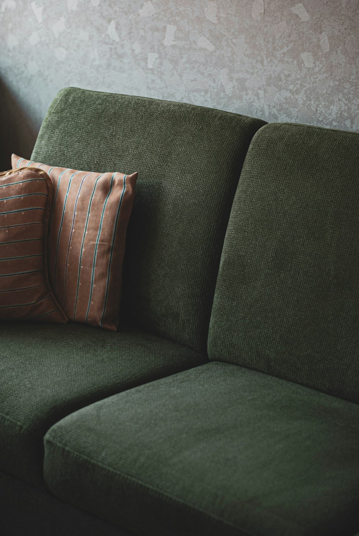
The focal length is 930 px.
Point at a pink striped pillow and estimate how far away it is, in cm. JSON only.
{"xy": [87, 241], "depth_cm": 224.5}
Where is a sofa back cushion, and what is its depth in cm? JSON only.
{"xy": [164, 195], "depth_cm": 226.5}
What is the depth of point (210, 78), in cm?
253.0
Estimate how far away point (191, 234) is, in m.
2.22
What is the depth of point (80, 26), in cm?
278.5
